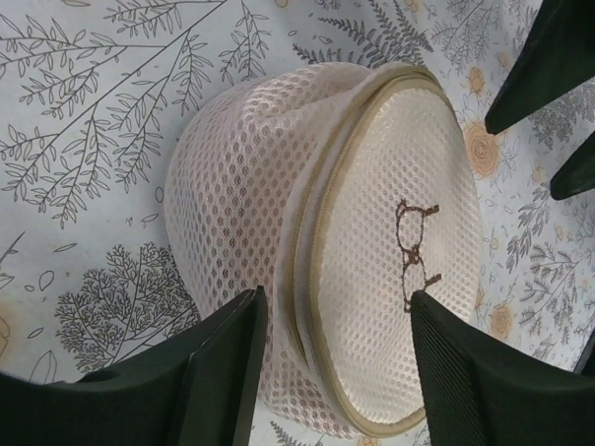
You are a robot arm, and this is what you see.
The forward offset of the bag at (248, 197) from the gripper's fingertips along the gripper's axis is 33mm.
The camera's distance to the drawing at (411, 258) comes out to 207mm.
The off-center distance of the drawing at (411, 258) from the gripper centerline is 36mm to the right.
With the gripper as reference, the bag at (248, 197) sits to the left.
